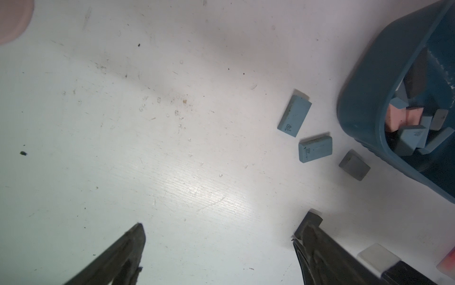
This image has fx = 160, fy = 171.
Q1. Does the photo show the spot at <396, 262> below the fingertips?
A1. Yes.

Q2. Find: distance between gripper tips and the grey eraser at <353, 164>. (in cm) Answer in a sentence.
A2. The straight-line distance between the gripper tips and the grey eraser at <353, 164> is 23.5 centimetres.

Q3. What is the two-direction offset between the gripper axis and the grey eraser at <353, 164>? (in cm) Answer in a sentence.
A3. Move the gripper 18.9 centimetres to the right and 4.7 centimetres down.

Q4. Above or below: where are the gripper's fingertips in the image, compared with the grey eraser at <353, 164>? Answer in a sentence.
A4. The gripper's fingertips appear below the grey eraser at <353, 164> in the image.

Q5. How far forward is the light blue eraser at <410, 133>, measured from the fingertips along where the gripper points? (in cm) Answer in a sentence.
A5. Only counting the approach direction, the light blue eraser at <410, 133> is forward of the fingertip plane by 13.8 centimetres.

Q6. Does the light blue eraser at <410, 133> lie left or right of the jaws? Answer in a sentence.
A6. From the hand's current position, the light blue eraser at <410, 133> is to the right.

